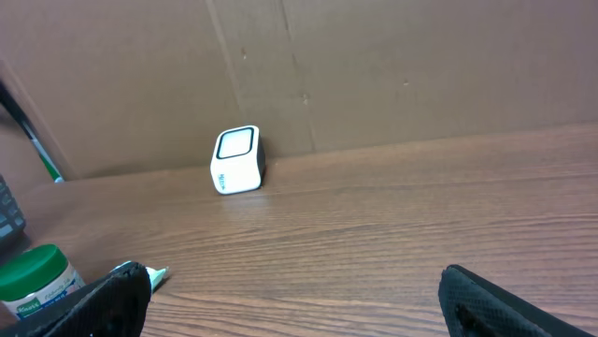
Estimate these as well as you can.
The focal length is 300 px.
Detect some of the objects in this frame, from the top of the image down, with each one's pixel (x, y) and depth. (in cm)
1. white cube device: [237, 164]; 54.9 cm
2. jar with green lid: [41, 276]; 33.0 cm

